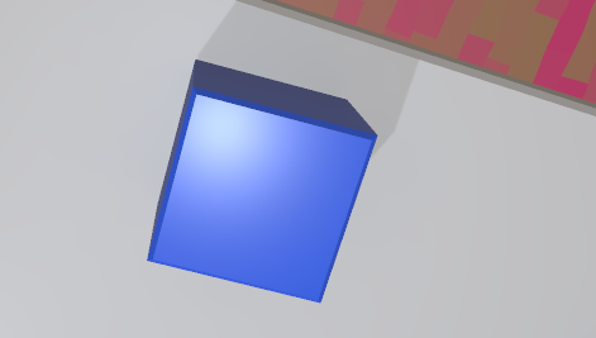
Which has the larger distance to the camera, the block near column 260, row 182 or point column 391, row 255? Answer: point column 391, row 255
Pick the nearer of point column 546, row 27 and point column 70, row 33. Answer: point column 70, row 33
Compute the depth of point column 576, row 113 in camera coordinates. Answer: 9 inches
How far back from the lens is point column 287, row 252? Answer: 7 inches
How far is point column 391, row 255 from the block near column 260, row 182? Answer: 3 inches
Between point column 546, row 27 and point column 576, row 113, how far is it? Answer: 26 inches
Give me the direct distance from point column 287, row 252 to point column 480, row 8. Answer: 28 inches
